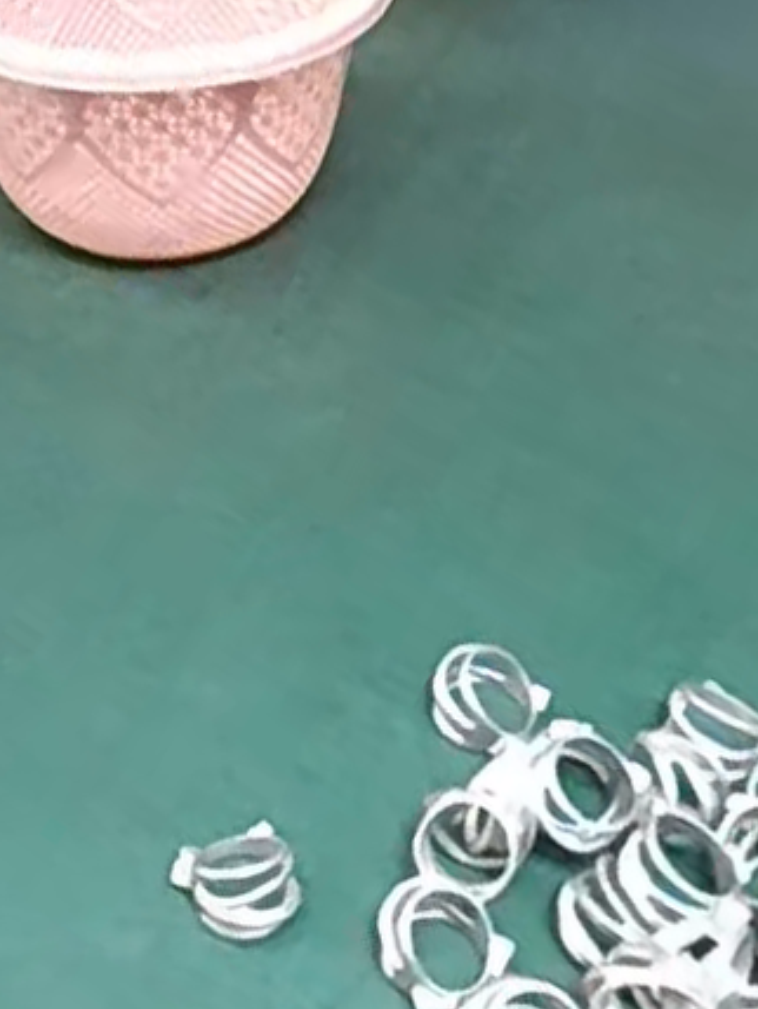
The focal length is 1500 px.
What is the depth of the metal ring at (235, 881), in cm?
31.0
